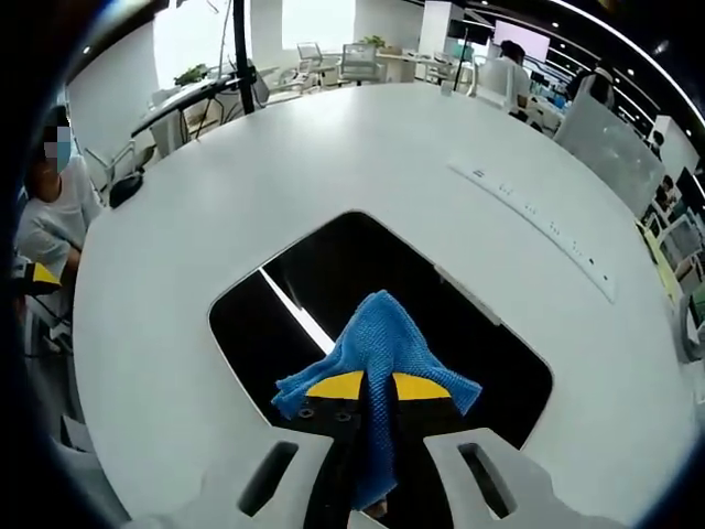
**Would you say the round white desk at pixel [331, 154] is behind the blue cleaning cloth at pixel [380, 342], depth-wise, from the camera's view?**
yes

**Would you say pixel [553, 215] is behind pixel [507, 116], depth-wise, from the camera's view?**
no

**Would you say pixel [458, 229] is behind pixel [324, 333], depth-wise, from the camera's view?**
yes

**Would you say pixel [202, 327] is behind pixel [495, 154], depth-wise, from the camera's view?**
no

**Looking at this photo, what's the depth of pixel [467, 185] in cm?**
about 26.0cm

